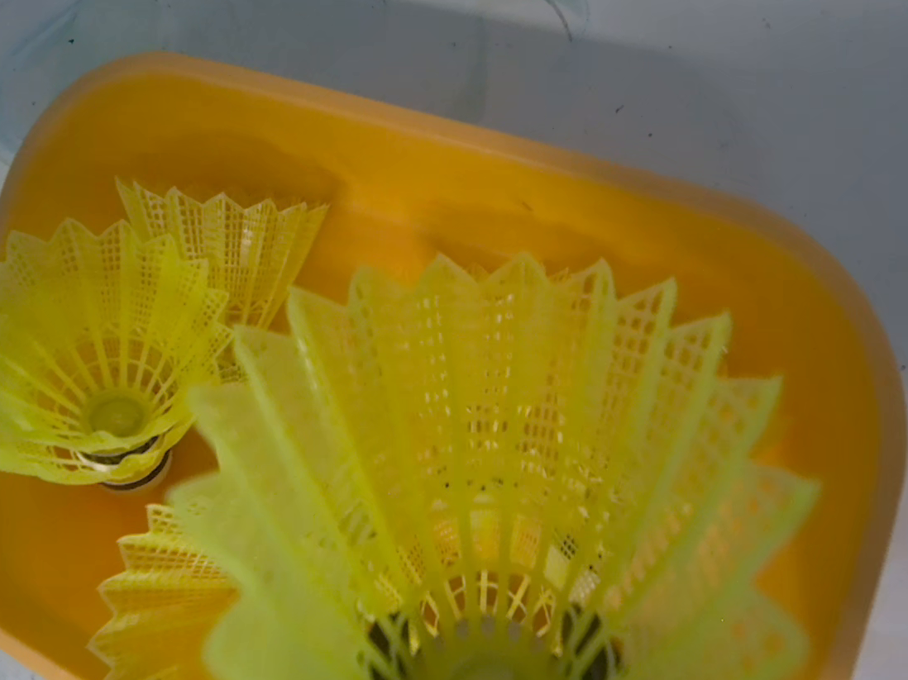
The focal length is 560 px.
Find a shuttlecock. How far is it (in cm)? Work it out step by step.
Location: (88, 329)
Edges: (77, 483), (82, 226)
Size in pixels = √((82 − 77)² + (483 − 226)²) = 257 px
Physical size ≈ 7.2 cm
Depth = focal length × physical size / size in pixels = 560 × 7.2 / 257 = 15.7 cm
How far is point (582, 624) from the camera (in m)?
0.092
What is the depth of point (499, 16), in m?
0.215
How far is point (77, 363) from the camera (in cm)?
16.3
